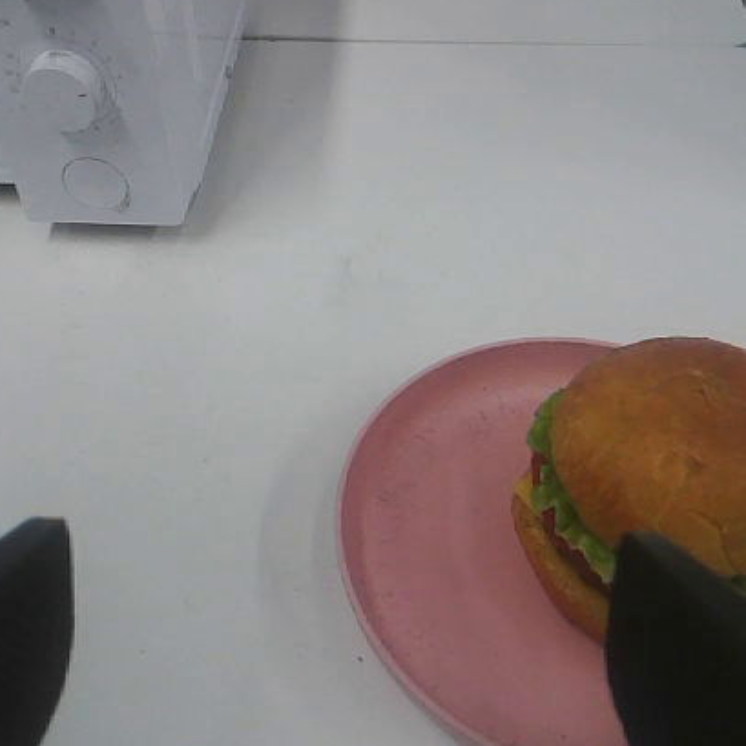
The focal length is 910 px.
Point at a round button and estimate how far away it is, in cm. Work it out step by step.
Location: (93, 183)
Opposite edges: (64, 183), (126, 183)
Apparent size = 126 - 64 = 62 px
True size: about 3.3 cm
Depth = focal length * true size / apparent size = 910 * 3.3 / 62 = 48.4 cm
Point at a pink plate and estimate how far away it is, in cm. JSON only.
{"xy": [455, 611], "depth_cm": 35.7}
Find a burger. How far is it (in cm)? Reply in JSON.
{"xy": [677, 438], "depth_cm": 29.8}
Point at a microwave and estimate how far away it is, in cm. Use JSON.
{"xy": [62, 73], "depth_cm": 42.6}
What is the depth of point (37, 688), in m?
0.10
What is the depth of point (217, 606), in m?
0.37
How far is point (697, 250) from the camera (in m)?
0.51
